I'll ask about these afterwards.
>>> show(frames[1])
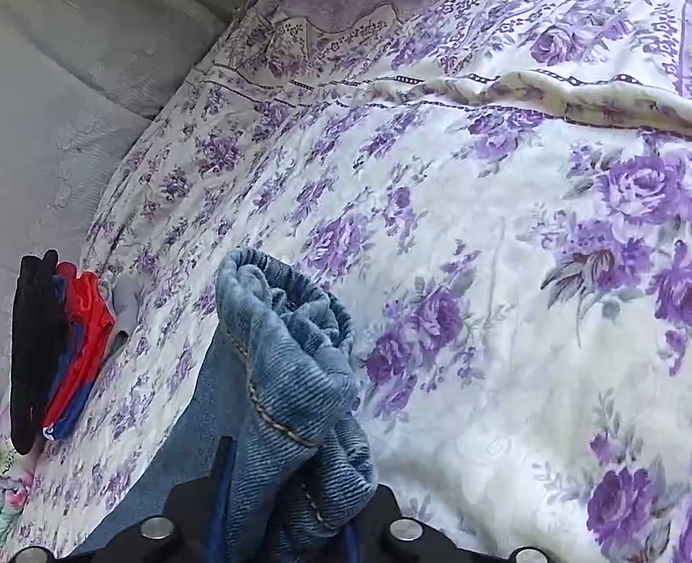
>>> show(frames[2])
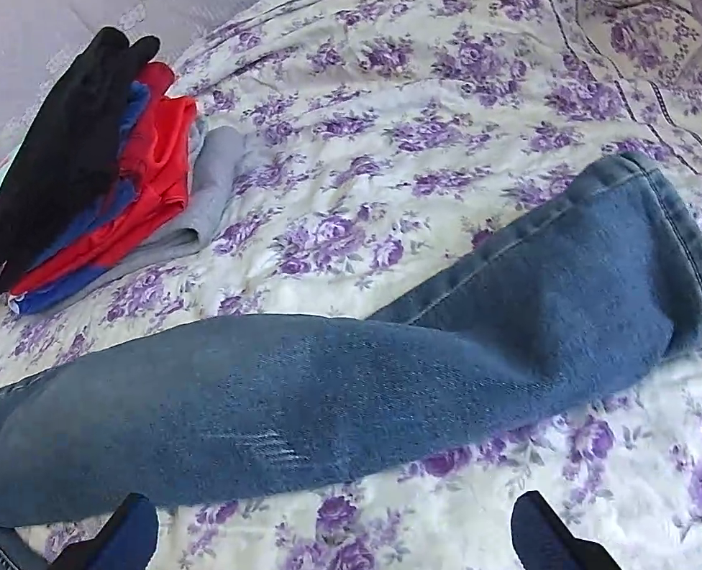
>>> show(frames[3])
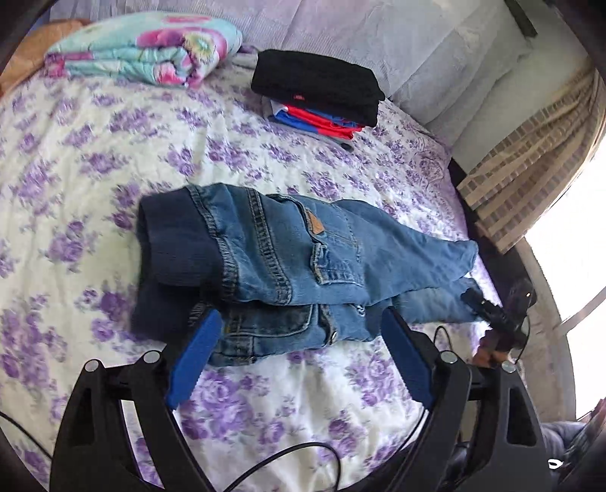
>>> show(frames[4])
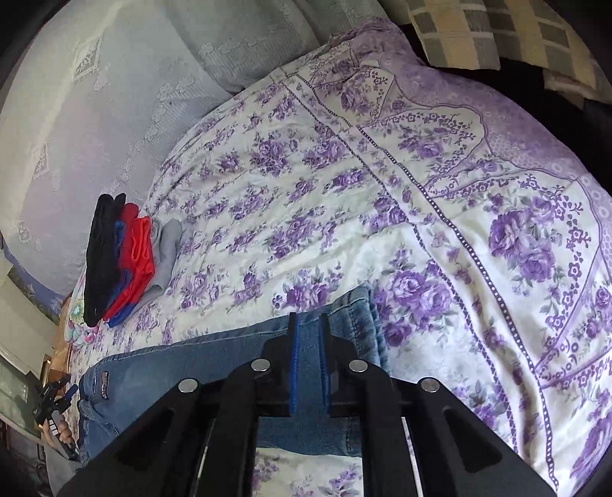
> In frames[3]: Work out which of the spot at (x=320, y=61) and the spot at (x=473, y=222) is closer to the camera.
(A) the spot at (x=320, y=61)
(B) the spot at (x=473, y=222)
(A) the spot at (x=320, y=61)
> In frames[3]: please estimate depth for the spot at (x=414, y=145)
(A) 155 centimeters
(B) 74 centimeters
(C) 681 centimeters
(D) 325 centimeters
(B) 74 centimeters
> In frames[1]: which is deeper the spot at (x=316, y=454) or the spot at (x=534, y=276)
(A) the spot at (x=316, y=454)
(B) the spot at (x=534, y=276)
(B) the spot at (x=534, y=276)
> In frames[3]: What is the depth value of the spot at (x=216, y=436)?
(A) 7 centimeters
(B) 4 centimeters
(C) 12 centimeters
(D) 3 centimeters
(C) 12 centimeters
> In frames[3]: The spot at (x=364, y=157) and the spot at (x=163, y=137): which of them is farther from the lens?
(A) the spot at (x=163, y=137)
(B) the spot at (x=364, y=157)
(B) the spot at (x=364, y=157)
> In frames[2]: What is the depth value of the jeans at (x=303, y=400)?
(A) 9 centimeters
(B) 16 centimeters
(B) 16 centimeters
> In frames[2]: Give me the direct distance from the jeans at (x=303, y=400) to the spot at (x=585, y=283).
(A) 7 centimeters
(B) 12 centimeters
(B) 12 centimeters
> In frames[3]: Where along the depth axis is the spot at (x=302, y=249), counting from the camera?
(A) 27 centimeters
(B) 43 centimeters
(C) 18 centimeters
(C) 18 centimeters
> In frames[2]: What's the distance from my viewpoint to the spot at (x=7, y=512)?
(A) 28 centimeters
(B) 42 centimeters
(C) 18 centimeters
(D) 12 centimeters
(C) 18 centimeters
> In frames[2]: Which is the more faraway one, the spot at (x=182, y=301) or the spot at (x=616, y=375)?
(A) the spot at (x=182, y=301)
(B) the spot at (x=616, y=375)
(A) the spot at (x=182, y=301)
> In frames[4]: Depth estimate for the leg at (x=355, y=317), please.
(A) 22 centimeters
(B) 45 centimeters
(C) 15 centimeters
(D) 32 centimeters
(C) 15 centimeters
